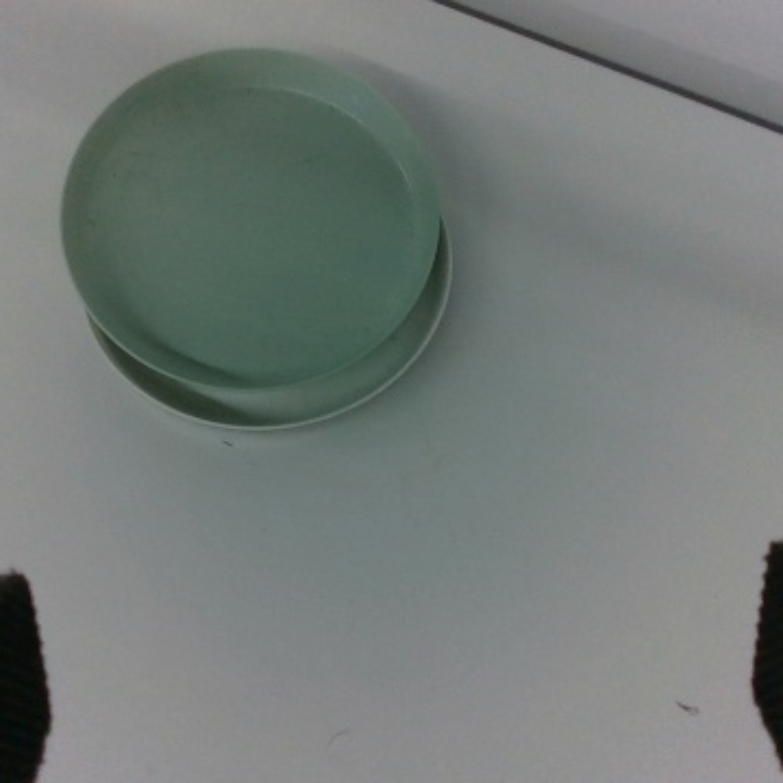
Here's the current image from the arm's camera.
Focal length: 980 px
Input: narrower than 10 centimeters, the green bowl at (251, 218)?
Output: No.
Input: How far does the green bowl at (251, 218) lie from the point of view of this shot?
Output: Roughly 52.0 centimeters from the viewpoint.
